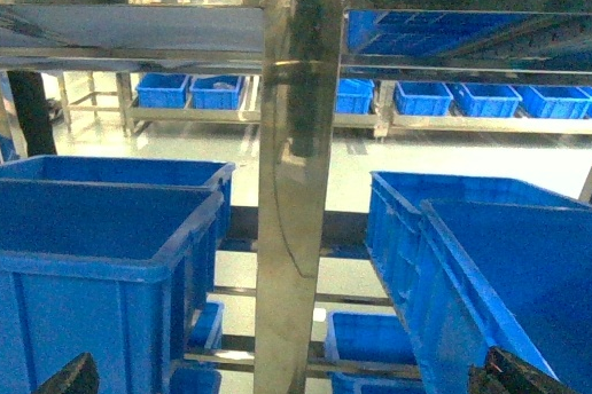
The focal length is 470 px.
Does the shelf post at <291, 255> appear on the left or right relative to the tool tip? right
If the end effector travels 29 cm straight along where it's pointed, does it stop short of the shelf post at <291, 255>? No
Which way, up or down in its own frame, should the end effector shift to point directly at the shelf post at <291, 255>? Down
